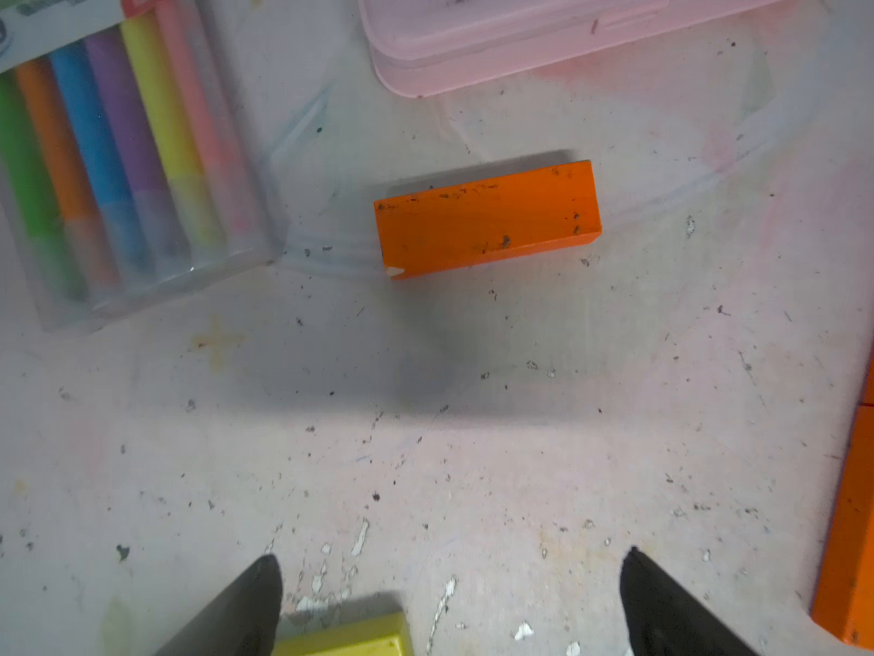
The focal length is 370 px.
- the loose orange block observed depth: 149 mm
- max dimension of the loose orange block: 89 mm
